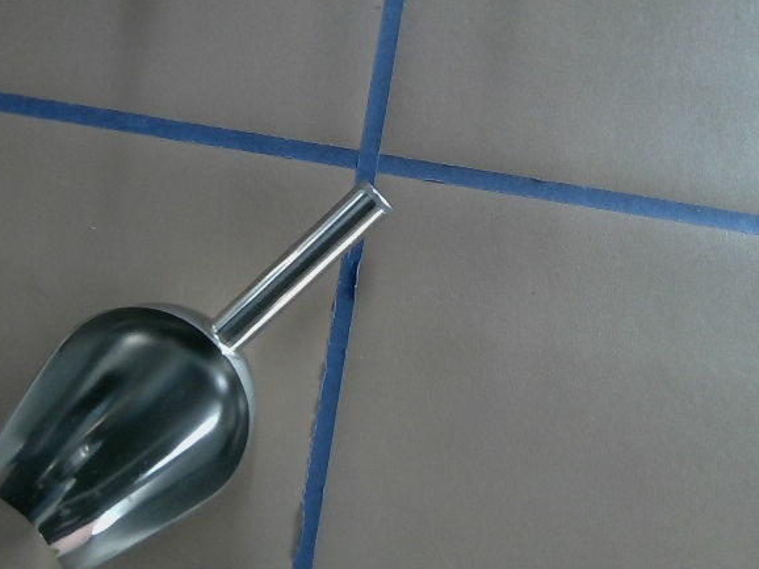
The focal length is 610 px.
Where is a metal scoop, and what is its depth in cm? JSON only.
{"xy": [130, 430], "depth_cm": 28.3}
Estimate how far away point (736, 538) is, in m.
0.318
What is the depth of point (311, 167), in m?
0.316
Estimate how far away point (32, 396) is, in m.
0.278
